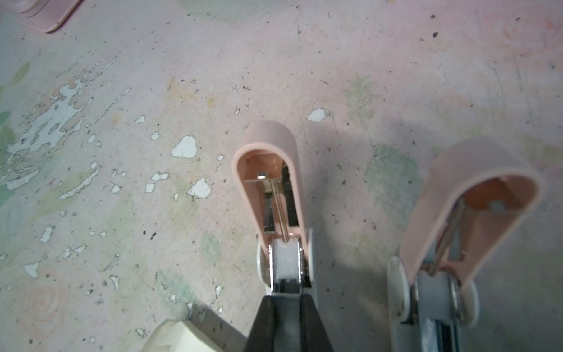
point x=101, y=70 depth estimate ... 21.0 cm
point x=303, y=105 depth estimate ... 15.2 cm
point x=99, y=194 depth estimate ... 16.5 cm
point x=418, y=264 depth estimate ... 8.0 cm
